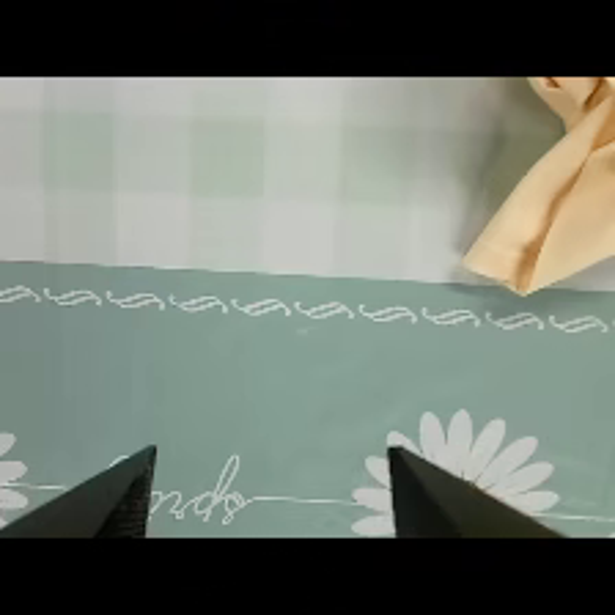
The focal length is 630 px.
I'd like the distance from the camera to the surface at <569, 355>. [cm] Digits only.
36
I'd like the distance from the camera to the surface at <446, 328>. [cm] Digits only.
36
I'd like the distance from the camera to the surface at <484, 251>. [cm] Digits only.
35
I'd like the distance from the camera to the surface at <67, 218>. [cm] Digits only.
35
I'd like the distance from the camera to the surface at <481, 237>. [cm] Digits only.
35
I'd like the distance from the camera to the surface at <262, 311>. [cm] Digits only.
36
